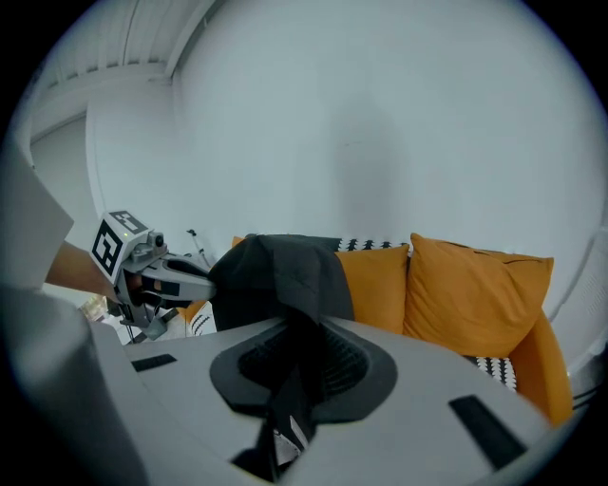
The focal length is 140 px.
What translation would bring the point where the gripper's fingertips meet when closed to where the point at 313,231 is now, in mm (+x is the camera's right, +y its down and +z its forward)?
(56, -117, 656)

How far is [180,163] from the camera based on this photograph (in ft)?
3.967

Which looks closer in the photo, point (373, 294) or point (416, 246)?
point (416, 246)

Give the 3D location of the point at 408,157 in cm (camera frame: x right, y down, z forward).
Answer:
(37.4, -31.0, 40.4)

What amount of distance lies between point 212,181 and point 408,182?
138.1cm

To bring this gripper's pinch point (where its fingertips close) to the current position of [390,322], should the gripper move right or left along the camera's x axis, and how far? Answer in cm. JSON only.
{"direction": "right", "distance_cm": 27.9}

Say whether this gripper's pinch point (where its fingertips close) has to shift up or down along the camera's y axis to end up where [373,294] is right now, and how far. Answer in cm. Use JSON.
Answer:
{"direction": "down", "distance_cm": 10.8}

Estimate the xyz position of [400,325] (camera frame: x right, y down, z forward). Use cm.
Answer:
(31.6, 27.1, 38.5)

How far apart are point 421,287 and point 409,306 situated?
3.12 inches

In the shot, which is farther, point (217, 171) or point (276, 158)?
point (217, 171)

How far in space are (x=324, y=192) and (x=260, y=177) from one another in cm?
42.4

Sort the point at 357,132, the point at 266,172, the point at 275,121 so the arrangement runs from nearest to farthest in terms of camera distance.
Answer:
the point at 357,132 < the point at 275,121 < the point at 266,172

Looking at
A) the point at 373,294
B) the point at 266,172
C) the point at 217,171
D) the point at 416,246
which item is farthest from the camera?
the point at 217,171

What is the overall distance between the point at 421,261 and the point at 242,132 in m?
1.105

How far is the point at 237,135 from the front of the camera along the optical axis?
756 mm

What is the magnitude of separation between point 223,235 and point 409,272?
1.461 meters

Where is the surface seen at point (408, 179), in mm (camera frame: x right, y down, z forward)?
(385, -234, 438)

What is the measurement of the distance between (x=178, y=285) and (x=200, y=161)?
1.455 meters

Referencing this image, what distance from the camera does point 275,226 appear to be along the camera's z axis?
0.903m

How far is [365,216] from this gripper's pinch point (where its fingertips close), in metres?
0.579

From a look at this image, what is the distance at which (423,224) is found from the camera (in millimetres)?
465

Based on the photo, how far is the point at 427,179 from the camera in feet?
1.306

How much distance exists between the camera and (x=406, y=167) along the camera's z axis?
1.397 ft

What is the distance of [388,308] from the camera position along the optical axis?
1.265ft

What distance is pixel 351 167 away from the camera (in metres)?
0.535

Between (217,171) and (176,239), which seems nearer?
(217,171)

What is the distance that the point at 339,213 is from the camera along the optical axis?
64.8 cm
